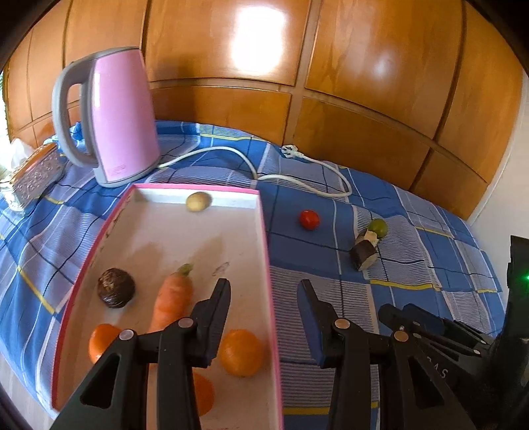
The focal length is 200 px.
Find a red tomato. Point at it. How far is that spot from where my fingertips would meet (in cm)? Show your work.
Where the fingertips would meet: at (262, 283), depth ≈ 13.1 cm
Red tomato: at (310, 218), depth ≈ 27.3 cm
Forward = object depth - fingertip depth = 27.3 - 13.1 = 14.2 cm
Right of the fingertips ≈ 6.5 cm
Down from the fingertips ≈ -5.1 cm
Straight-line distance = √(forward² + right² + down²) = √(14.2² + 6.5² + (-5.1)²) = 16.4 cm
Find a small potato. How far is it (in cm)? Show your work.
Position in the image: (197, 202)
Opposite edges: (198, 191), (198, 212)
Apparent span = 212 - 191 = 21 px
Real span ≈ 2.7 cm
Distance from the camera = focal length · real span / apparent span = 200 · 2.7 / 21 = 25.7 cm
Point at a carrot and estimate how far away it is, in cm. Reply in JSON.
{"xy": [174, 303], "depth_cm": 14.7}
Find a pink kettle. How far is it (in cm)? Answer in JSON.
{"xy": [114, 116], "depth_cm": 21.0}
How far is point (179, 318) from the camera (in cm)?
14.5
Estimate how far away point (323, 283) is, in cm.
22.3
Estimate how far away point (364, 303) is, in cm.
20.9
